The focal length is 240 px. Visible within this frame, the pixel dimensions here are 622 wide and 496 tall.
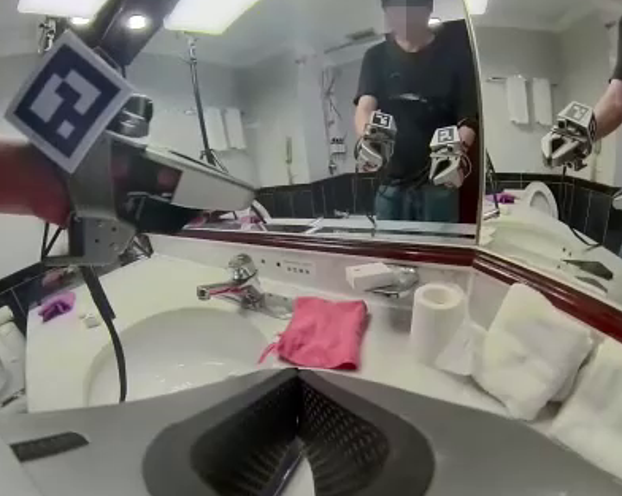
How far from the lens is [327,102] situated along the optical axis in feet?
7.149

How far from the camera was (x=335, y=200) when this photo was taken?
8.138 feet

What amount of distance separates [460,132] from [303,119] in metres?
1.868

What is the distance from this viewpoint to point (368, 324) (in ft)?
1.379

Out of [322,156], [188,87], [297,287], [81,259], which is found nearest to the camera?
[81,259]

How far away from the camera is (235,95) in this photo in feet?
6.197

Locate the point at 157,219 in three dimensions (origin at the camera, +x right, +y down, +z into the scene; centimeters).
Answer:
(-12.2, -2.3, 17.0)

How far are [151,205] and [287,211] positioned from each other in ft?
7.040

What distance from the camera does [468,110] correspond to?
288 millimetres

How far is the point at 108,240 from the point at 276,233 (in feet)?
1.364

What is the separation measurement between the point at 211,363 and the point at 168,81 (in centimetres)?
197.3

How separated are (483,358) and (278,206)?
219.0 centimetres

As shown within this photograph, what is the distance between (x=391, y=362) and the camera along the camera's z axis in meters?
0.331

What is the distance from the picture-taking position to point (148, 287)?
671 mm

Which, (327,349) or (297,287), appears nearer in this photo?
(327,349)

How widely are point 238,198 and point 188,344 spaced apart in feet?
1.296

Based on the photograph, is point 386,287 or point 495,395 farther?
point 386,287

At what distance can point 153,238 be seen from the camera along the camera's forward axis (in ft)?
3.164

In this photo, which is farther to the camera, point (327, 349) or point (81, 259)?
point (327, 349)

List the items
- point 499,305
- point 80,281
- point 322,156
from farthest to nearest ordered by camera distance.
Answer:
point 322,156 > point 80,281 > point 499,305

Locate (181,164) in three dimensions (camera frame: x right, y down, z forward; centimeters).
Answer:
(-8.9, -5.8, 14.7)

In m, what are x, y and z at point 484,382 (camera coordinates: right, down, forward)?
(0.223, 0.171, 0.245)

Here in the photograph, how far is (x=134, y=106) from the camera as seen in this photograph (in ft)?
0.479
